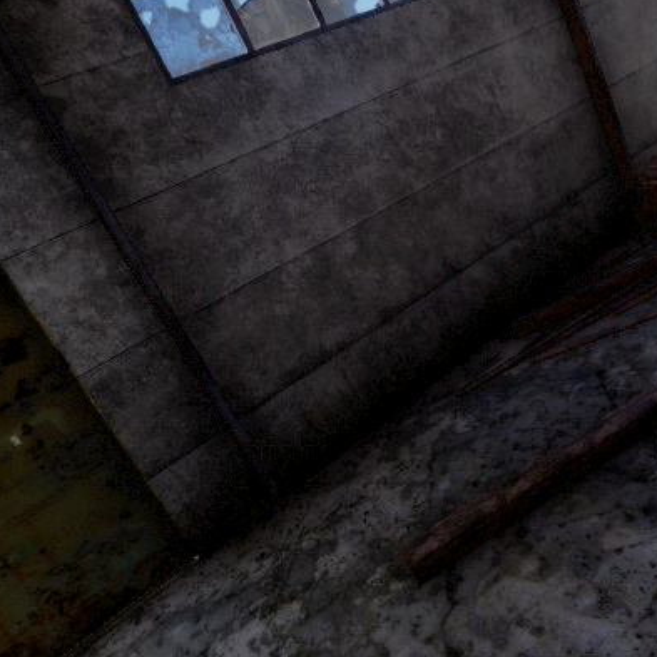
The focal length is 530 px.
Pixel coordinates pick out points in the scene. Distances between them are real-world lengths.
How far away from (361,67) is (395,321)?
11.1 ft

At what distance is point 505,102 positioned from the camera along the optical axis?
8181mm

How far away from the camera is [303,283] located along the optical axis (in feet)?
22.2

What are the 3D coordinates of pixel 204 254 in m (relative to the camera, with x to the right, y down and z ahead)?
(-1.40, -0.84, 6.25)

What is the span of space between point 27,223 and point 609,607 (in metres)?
5.96

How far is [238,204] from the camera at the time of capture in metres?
6.42

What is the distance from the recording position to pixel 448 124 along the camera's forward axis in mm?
7725

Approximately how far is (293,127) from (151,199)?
1981 mm

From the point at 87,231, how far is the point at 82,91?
4.75ft

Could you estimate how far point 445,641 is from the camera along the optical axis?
11.7ft

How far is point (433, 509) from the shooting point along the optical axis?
4963 mm

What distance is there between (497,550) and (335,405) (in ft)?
10.5

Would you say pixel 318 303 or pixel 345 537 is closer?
pixel 345 537

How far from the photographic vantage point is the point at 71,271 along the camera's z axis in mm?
5681

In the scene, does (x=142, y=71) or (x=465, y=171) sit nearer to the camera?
(x=142, y=71)

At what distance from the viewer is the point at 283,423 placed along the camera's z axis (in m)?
6.63

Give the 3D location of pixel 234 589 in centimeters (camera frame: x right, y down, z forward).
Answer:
(-92, 262, 538)

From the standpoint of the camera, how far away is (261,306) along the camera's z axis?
6.53 m

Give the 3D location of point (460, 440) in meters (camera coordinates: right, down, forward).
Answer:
(1.48, 1.25, 5.85)

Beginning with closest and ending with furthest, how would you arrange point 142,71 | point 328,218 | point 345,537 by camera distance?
point 345,537 → point 142,71 → point 328,218

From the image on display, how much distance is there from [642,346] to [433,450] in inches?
102

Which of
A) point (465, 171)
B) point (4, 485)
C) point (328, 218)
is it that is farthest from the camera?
point (465, 171)

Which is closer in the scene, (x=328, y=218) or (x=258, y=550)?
(x=258, y=550)
